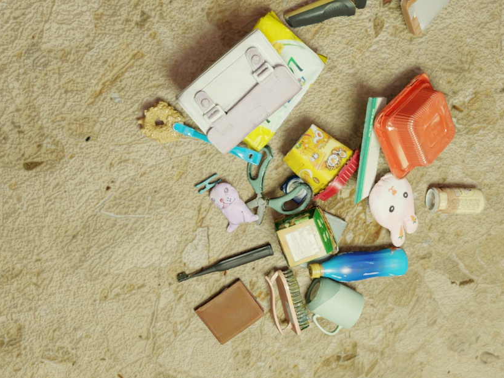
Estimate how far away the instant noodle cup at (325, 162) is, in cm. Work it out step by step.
Edge pixels: (296, 141), (346, 182)
True size across the line of sight ≈ 13.0 cm
Size in the image = √((346 − 296)² + (182 − 141)²) = 65 px
Focal length ≈ 560 px
Depth = focal length × true size / size in the image = 560 × 13.0 / 65 = 112.0 cm
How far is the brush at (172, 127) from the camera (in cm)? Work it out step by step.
Edge pixels: (150, 107), (258, 164)
True size across the line of sight ≈ 24.1 cm
Size in the image = √((258 − 150)² + (164 − 107)²) = 122 px
Depth = focal length × true size / size in the image = 560 × 24.1 / 122 = 110.6 cm
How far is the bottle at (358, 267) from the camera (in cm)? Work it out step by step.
Edge pixels: (308, 271), (407, 260)
True size across the line of sight ≈ 21.6 cm
Size in the image = √((407 − 308)² + (271 − 260)²) = 100 px
Depth = focal length × true size / size in the image = 560 × 21.6 / 100 = 121.0 cm
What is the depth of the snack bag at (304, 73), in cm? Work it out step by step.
Edge pixels: (313, 51), (243, 142)
True size across the line of sight ≈ 22.9 cm
Size in the image = √((313 − 243)² + (142 − 51)²) = 115 px
Depth = focal length × true size / size in the image = 560 × 22.9 / 115 = 111.5 cm
